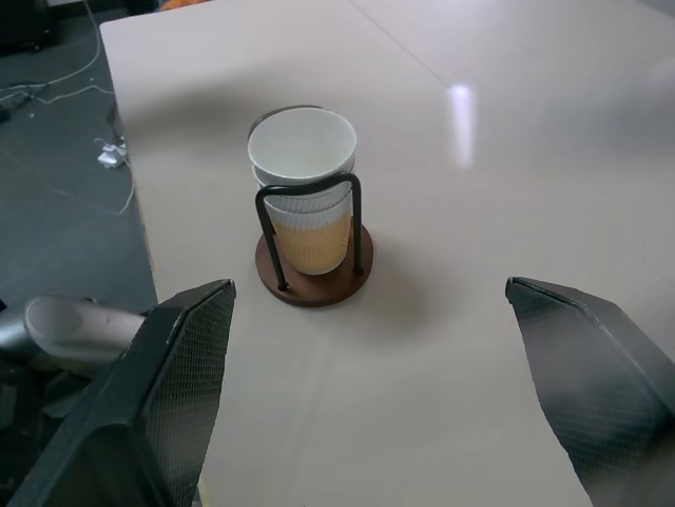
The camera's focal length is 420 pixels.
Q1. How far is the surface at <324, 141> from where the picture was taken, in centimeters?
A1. 27.3 centimeters

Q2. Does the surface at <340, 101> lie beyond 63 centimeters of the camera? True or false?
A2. false

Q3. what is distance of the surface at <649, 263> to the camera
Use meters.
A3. 0.343 meters

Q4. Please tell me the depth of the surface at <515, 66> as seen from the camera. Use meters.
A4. 0.524 meters

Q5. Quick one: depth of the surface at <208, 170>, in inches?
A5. 17.5 inches

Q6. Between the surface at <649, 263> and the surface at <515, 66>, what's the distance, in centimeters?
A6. 30.8 centimeters

